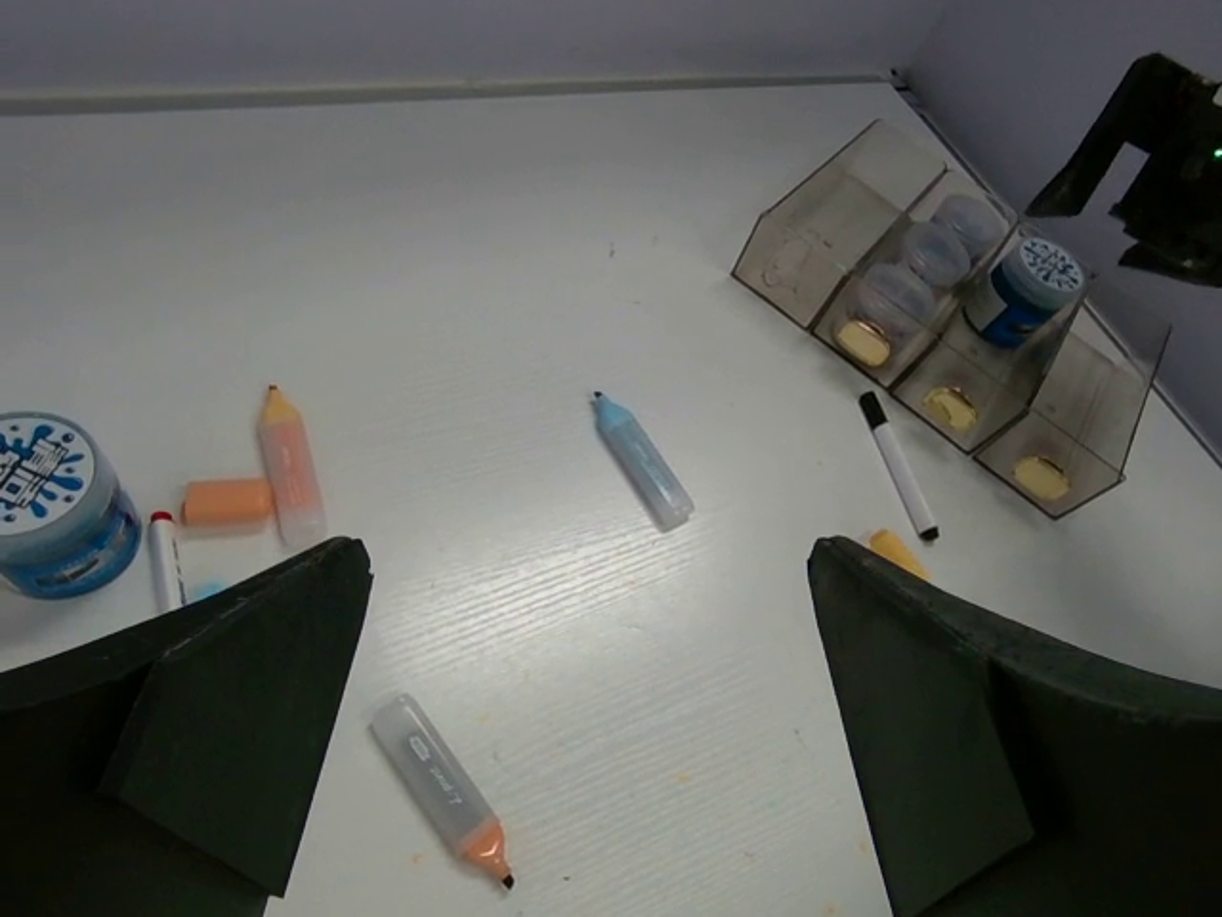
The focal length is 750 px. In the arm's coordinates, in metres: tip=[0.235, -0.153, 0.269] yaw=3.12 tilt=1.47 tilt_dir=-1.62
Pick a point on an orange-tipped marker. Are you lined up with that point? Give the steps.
Orange-tipped marker: at (442, 789)
Going straight down, the gripper lands at: (472, 781)
Gap right in the image ≈ -0.014 m
Gap up in the image ≈ -0.004 m
Image right, in the arm's axes = (cos(yaw), sin(yaw)) = (cos(3.12), sin(3.12)) = (-1.000, 0.022)
Image up, in the arm's axes = (-sin(yaw), cos(yaw)) = (-0.022, -1.000)
Move = gap right × image right + gap up × image up = -0.014 × (-1.000, 0.022) + (-0.004) × (-0.022, -1.000) = (0.014, 0.004) m
Goal = tip + move = (0.235, -0.153) + (0.014, 0.004) = (0.249, -0.149) m
Distance to move = √(0.014² + 0.004²) = 0.015 m
Lined up (within 0.02 m)? 0.015 < 0.02, so yes
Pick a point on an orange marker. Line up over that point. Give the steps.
Orange marker: at (291, 459)
Going straight down, the gripper lands at: (472, 781)
Gap right in the image ≈ -0.115 m
Gap up in the image ≈ 0.159 m
Image right, in the arm's axes = (cos(yaw), sin(yaw)) = (cos(3.12), sin(3.12)) = (-1.000, 0.022)
Image up, in the arm's axes = (-sin(yaw), cos(yaw)) = (-0.022, -1.000)
Move = gap right × image right + gap up × image up = -0.115 × (-1.000, 0.022) + 0.159 × (-0.022, -1.000) = (0.112, -0.162) m
Goal = tip + move = (0.235, -0.153) + (0.112, -0.162) = (0.347, -0.315) m
Distance to move = √(0.112² + (-0.162)²) = 0.197 m
Lined up to begin with (within 0.02 m)? 0.197 ≥ 0.02, so no
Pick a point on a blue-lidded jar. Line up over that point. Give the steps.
Blue-lidded jar: at (56, 501)
Going straight down, the gripper lands at: (472, 781)
Gap right in the image ≈ -0.188 m
Gap up in the image ≈ 0.089 m
Image right, in the arm's axes = (cos(yaw), sin(yaw)) = (cos(3.12), sin(3.12)) = (-1.000, 0.022)
Image up, in the arm's axes = (-sin(yaw), cos(yaw)) = (-0.022, -1.000)
Move = gap right × image right + gap up × image up = -0.188 × (-1.000, 0.022) + 0.089 × (-0.022, -1.000) = (0.186, -0.093) m
Goal = tip + move = (0.235, -0.153) + (0.186, -0.093) = (0.421, -0.246) m
Distance to move = √(0.186² + (-0.093)²) = 0.208 m
Lined up to begin with (within 0.02 m)? 0.208 ≥ 0.02, so no
